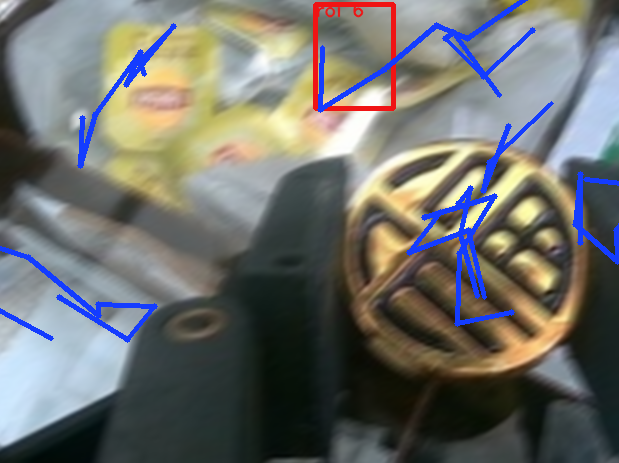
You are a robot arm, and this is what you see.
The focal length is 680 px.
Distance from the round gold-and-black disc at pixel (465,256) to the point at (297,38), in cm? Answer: I get 11.1 centimetres.
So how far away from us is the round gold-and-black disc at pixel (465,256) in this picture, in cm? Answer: Approximately 8.8 centimetres.
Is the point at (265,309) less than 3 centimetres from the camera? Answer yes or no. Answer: no
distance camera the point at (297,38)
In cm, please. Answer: The depth is 18.2 centimetres.
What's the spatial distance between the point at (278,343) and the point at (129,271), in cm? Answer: That's roughly 7.3 centimetres.
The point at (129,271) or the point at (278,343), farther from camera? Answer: The point at (129,271) is deeper.
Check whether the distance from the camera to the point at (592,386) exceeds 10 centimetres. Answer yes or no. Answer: no
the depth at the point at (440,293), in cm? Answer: It's about 8.7 centimetres away.
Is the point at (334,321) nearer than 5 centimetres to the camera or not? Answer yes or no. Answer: no
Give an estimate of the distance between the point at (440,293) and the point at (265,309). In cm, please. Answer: I'd say 2.4 centimetres.
